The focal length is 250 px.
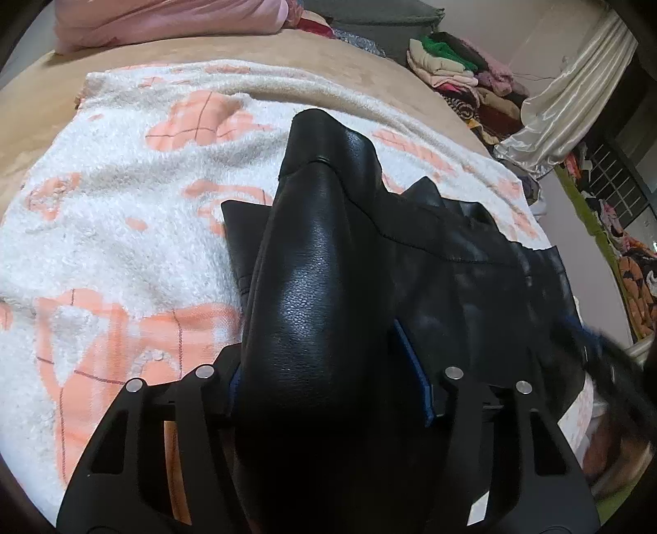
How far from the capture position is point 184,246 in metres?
0.139

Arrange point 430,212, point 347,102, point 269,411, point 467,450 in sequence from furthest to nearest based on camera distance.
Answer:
point 347,102 > point 430,212 > point 269,411 > point 467,450

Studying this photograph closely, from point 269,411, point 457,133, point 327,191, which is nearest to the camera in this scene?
point 269,411

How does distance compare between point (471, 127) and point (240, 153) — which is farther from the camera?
point (471, 127)

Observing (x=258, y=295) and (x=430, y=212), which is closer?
(x=258, y=295)

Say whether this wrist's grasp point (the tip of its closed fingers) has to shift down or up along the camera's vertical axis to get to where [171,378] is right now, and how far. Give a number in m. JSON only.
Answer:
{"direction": "down", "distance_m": 0.025}

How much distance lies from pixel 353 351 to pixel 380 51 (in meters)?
1.870

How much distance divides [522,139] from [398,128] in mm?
1691

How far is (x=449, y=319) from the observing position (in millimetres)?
151

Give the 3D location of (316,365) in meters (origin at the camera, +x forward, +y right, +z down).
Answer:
(0.069, -0.004, 0.030)

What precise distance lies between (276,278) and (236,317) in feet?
0.224

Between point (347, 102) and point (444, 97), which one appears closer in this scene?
point (347, 102)

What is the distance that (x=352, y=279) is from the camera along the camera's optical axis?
0.090 m

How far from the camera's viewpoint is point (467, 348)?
0.469 ft

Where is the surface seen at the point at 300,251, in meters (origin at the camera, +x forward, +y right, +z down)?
(0.084, -0.009, -0.004)

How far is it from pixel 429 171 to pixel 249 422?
1.258 ft

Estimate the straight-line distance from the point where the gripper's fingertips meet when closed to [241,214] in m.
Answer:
0.085

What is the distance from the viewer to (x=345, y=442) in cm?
6.6

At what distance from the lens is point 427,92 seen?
0.931 metres

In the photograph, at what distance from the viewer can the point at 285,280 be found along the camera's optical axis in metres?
0.079

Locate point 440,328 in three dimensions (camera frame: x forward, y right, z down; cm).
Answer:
(14.3, 7.0, 4.2)

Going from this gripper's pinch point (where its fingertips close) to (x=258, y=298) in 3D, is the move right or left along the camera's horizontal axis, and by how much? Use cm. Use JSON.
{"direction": "left", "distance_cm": 2.3}

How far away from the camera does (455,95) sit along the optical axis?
115.3 cm

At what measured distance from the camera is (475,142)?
712 mm

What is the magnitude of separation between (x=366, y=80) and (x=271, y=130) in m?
0.541

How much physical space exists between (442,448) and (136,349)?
0.139 m

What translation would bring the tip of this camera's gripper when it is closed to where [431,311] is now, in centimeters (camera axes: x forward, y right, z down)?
(1.7, 6.5, -0.3)
